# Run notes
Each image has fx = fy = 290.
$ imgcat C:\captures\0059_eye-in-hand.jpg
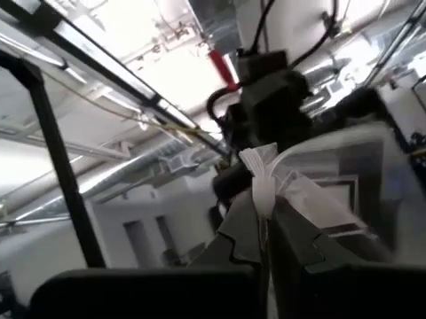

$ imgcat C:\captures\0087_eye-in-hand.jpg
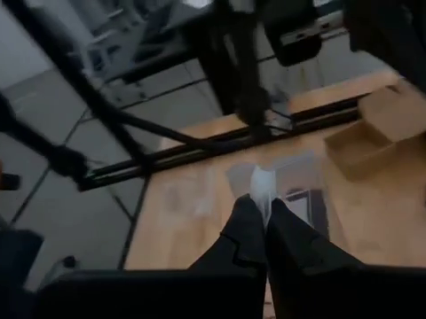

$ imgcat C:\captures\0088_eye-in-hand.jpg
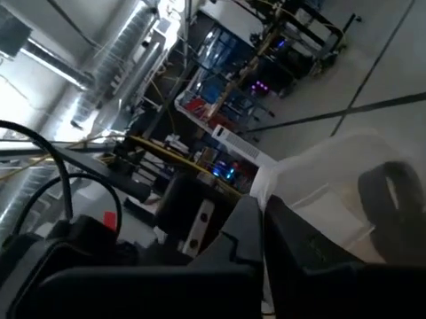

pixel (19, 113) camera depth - 353 centimetres
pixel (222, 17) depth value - 504 centimetres
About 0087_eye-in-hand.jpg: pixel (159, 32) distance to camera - 113 centimetres
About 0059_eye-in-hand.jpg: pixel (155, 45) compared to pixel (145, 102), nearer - Pixel (145, 102)
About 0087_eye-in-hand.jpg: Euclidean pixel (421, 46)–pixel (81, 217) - 221 centimetres
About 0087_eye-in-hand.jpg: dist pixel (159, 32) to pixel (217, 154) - 61 centimetres
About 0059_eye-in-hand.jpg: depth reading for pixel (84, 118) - 365 centimetres
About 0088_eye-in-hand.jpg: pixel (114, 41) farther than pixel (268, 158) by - 109 centimetres
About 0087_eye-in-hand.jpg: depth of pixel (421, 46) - 17 centimetres
